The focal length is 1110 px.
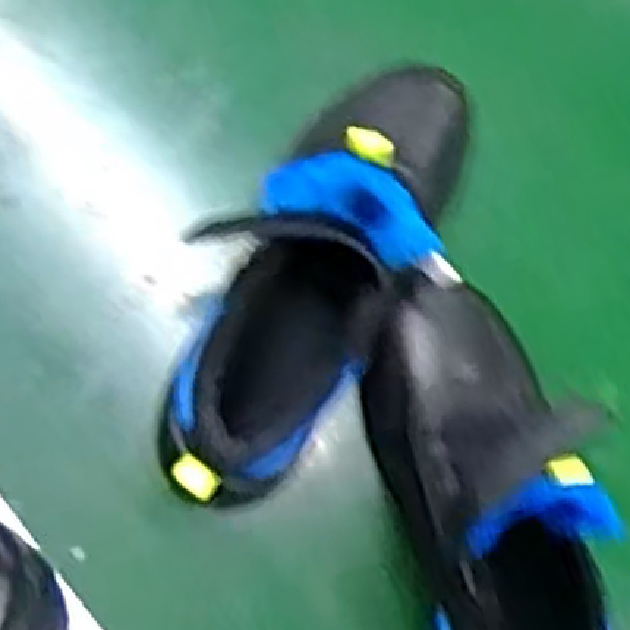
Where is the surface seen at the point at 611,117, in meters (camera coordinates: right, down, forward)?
(0.199, -0.134, 0.761)

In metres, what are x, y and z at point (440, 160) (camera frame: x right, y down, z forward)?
(0.078, -0.097, 0.695)

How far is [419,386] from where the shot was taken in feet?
2.070

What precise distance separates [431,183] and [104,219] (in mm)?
209

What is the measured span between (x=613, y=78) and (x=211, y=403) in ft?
1.221

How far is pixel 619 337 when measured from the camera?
2.464ft

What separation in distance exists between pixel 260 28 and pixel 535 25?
0.184 meters

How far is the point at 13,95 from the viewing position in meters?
0.702

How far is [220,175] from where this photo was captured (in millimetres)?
719

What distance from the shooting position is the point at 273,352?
2.036 ft

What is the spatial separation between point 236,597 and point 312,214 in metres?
0.253

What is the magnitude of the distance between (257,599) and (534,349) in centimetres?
23.5

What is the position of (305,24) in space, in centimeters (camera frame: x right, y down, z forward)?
(-0.6, -19.3, 72.4)

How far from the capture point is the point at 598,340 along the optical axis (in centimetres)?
74.7

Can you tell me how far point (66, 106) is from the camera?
713mm

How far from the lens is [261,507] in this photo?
69.2 centimetres

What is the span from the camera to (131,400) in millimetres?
691

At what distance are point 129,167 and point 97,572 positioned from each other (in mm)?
253
